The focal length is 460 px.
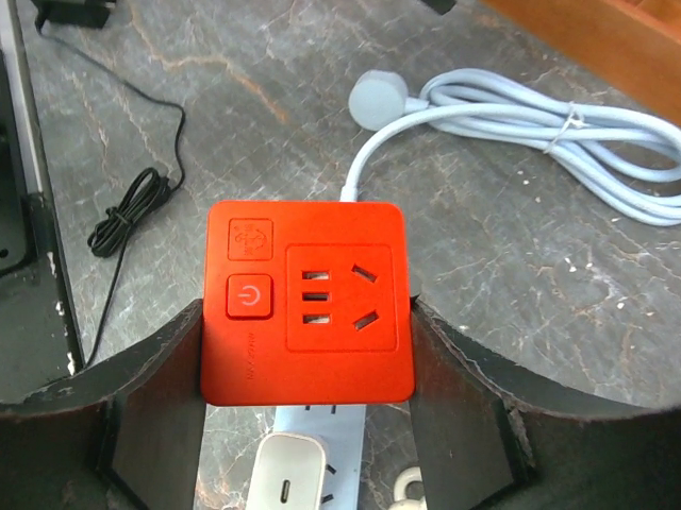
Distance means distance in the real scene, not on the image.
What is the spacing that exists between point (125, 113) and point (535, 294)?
0.984ft

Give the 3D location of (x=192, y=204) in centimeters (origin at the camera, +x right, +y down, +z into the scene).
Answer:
(-9.7, -3.3, 29.5)

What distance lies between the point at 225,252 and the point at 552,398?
0.295 feet

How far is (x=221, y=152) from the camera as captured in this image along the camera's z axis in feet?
1.013

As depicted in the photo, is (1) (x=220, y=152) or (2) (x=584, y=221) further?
(1) (x=220, y=152)

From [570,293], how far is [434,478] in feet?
0.637

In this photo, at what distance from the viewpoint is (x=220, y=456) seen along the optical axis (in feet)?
0.797

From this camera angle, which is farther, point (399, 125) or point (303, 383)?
point (399, 125)

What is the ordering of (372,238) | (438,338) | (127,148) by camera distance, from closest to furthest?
(438,338) < (372,238) < (127,148)

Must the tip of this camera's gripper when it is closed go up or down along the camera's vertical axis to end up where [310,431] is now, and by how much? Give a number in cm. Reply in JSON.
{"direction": "down", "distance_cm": 6.8}

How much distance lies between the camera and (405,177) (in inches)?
11.76

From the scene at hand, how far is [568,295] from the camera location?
0.886 feet

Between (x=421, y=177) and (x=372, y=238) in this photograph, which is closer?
(x=372, y=238)

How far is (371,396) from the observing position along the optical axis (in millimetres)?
123

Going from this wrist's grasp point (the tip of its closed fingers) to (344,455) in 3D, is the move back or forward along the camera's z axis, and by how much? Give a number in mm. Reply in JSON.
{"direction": "forward", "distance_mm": 69}

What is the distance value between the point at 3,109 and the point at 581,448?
39.6 cm

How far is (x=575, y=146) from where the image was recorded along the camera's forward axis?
284 millimetres

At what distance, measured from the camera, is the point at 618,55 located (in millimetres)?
301

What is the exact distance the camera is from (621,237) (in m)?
0.282

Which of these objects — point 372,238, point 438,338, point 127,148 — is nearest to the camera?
point 438,338

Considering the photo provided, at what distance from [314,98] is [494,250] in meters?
0.159

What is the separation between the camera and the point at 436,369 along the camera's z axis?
0.360 feet

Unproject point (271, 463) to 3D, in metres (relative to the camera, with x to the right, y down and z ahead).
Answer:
(-0.027, 0.082, 0.178)

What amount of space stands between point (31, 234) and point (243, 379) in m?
0.243

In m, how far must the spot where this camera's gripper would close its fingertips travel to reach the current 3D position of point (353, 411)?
0.097

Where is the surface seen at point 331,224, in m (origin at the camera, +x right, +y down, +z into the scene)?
(-0.003, -0.009, 0.137)

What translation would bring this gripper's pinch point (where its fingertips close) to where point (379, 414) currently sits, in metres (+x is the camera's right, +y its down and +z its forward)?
(0.031, 0.069, 0.100)
